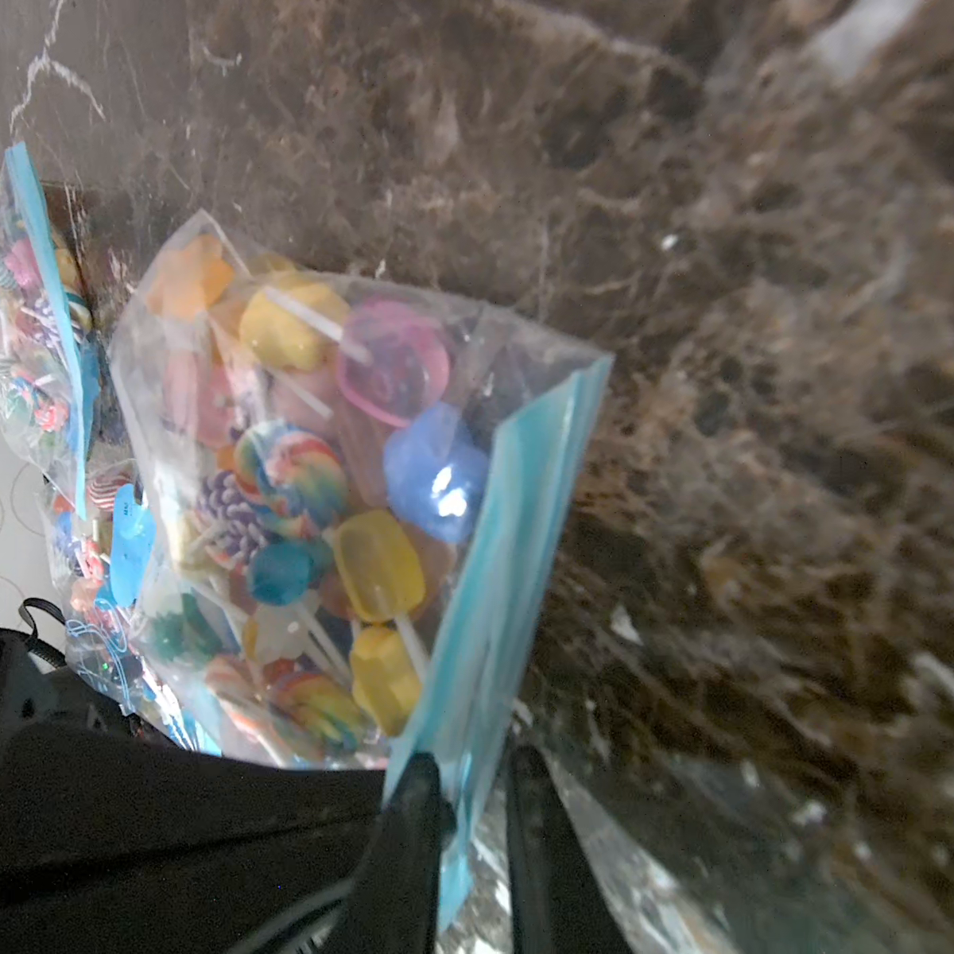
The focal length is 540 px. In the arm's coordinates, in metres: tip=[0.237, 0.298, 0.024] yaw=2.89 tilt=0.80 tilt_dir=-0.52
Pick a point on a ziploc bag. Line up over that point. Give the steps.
Ziploc bag: at (32, 309)
Spot straight below the gripper: (474, 778)
Offset right in the image ~ -0.306 m
Offset up in the image ~ 0.075 m
Image right, in the arm's axes = (cos(yaw), sin(yaw)) = (cos(2.89), sin(2.89)) = (-0.969, 0.249)
Image up, in the arm's axes = (-sin(yaw), cos(yaw)) = (-0.249, -0.969)
Move = offset right * image right + offset up * image up = -0.306 * (-0.969, 0.249) + 0.075 * (-0.249, -0.969) = (0.278, -0.149) m
Goal = tip + move = (0.237, 0.298) + (0.278, -0.149) = (0.515, 0.149) m
Length of the move = sqrt(0.278**2 + (-0.149)**2) = 0.315 m
Lined up already (within 0.02 m)? 0.315 >= 0.02, so no
